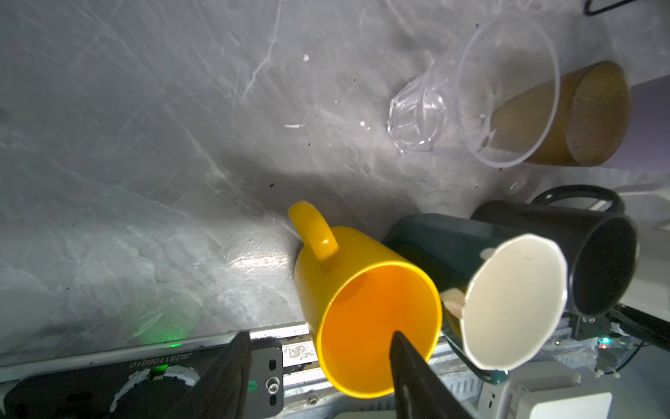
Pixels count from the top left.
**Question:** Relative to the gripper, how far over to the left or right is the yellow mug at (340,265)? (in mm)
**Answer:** right: 12 mm

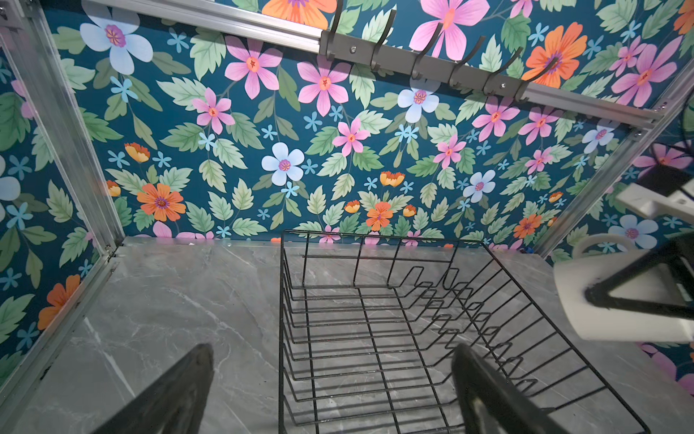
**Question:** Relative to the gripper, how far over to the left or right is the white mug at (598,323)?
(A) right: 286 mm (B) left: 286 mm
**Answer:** (A) right: 286 mm

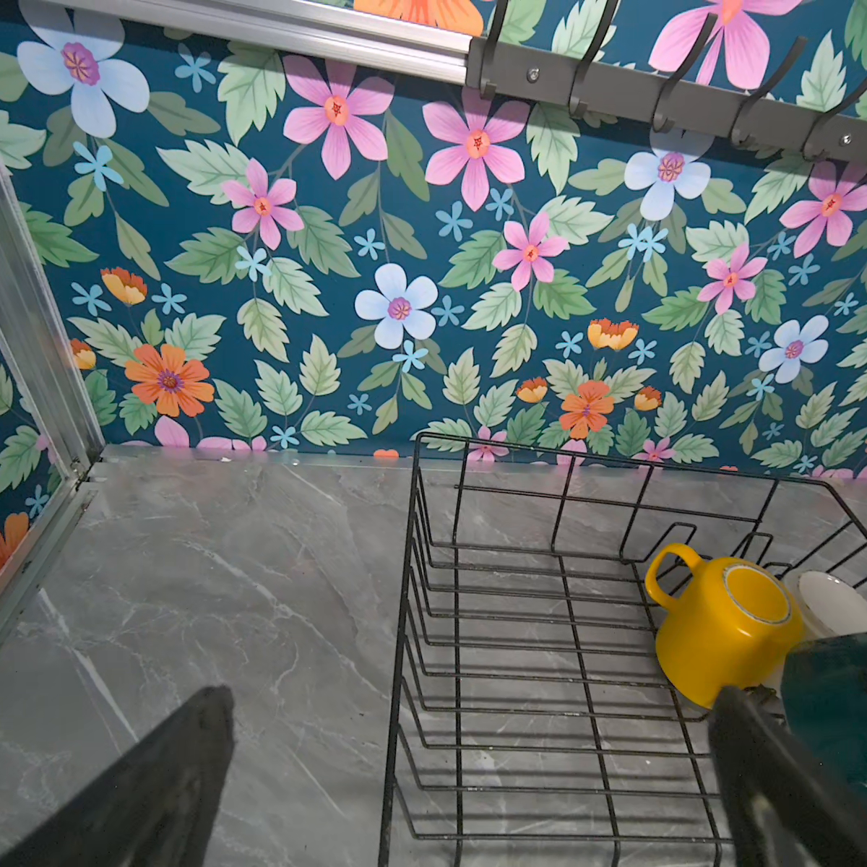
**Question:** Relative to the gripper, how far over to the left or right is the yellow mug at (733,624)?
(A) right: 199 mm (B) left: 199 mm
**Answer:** (A) right: 199 mm

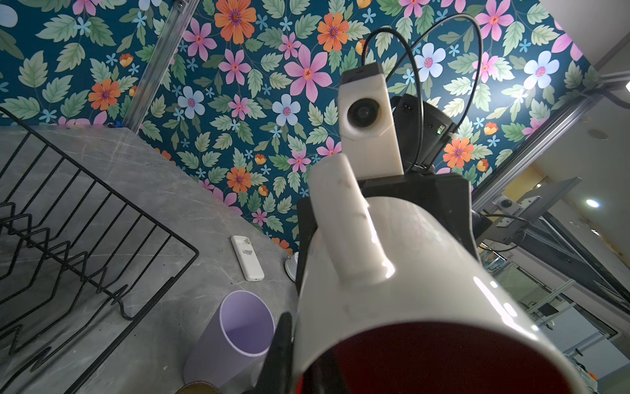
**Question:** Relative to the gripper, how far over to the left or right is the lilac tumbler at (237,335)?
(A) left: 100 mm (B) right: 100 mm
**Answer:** (A) left: 100 mm

